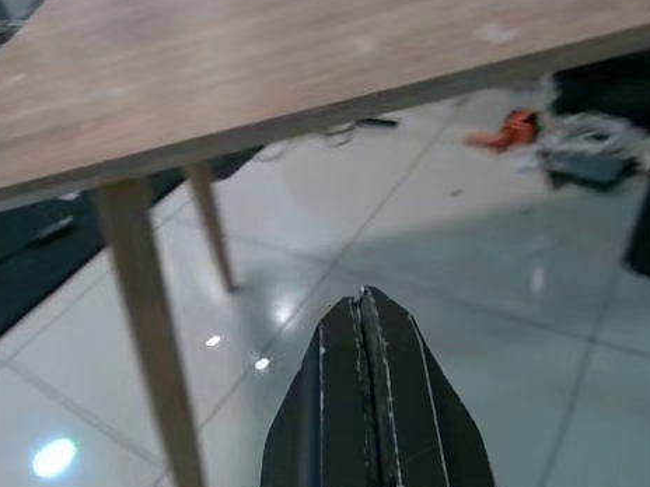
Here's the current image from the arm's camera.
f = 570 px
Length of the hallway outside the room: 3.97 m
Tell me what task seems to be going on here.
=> No clear task can be made out, as the closed gripper isn't holding anything and is just pointing toward the floor beside a table.
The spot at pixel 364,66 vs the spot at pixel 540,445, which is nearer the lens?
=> the spot at pixel 364,66
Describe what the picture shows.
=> A dark, closed gripper points toward a shiny, pale tiled floor beside a light wooden table, with an orange object and some greyish clutter blurred in the background.
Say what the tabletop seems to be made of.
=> The tabletop seems to be made of wood or a wood-look board.
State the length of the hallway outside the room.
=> The hallway outside the room is 3.97 m long.
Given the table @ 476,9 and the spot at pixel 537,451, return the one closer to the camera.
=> the table @ 476,9
